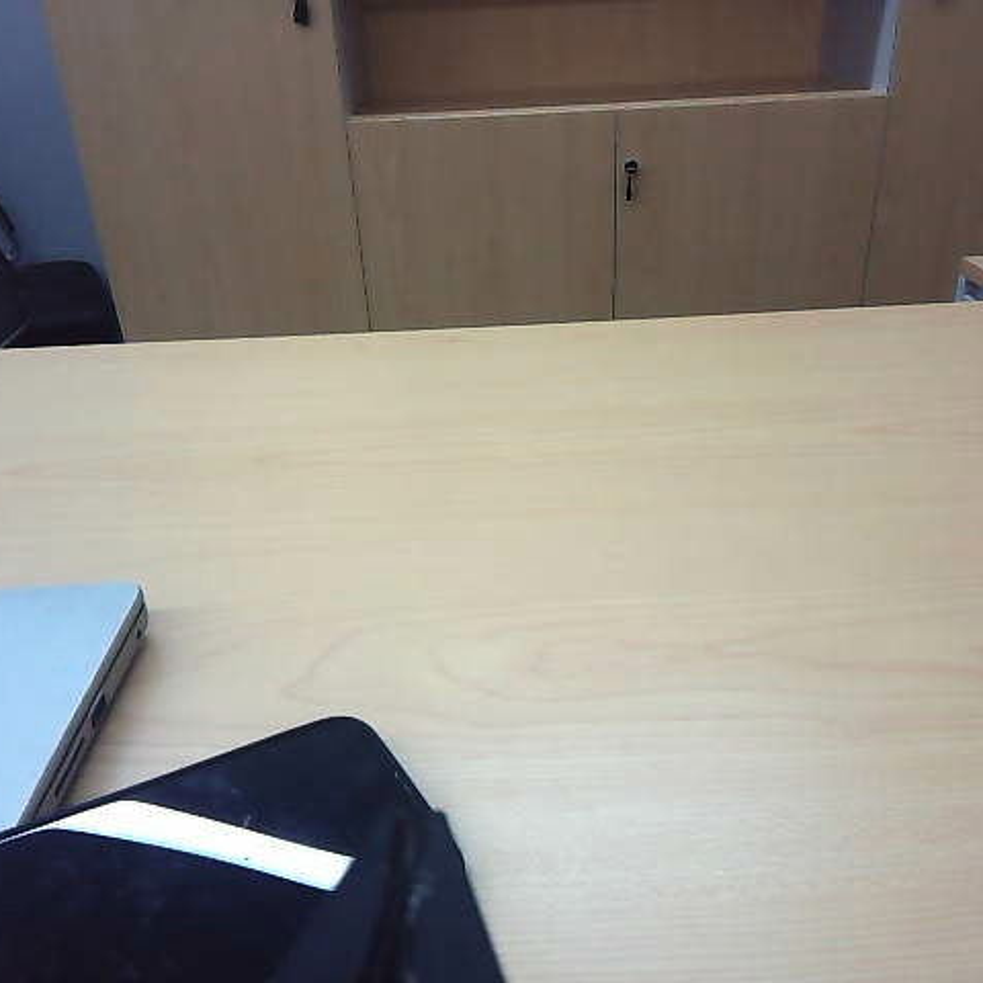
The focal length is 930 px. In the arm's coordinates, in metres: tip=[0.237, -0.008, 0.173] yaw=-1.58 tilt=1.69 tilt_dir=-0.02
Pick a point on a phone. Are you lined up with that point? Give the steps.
Phone: pixel (146, 869)
Where the gripper would land, going straight down: below the picture
Gap right in the picture ≈ -0.095 m
Gap up in the picture ≈ 0.116 m
Picture right, in the arm's axes = (cos(yaw), sin(yaw)) = (cos(-1.58), sin(-1.58)) = (-0.009, -1.000)
Picture up, in the arm's axes = (-sin(yaw), cos(yaw)) = (1.000, -0.009)
Move = gap right × picture right + gap up × picture up = -0.095 × (-0.009, -1.000) + 0.116 × (1.000, -0.009) = (0.117, 0.094) m
Target = tip + move = (0.237, -0.008) + (0.117, 0.094) = (0.354, 0.086) m
Distance to move = √(0.117² + 0.094²) = 0.150 m
Lined up (within 0.02 m)? 0.150 ≥ 0.02, so no
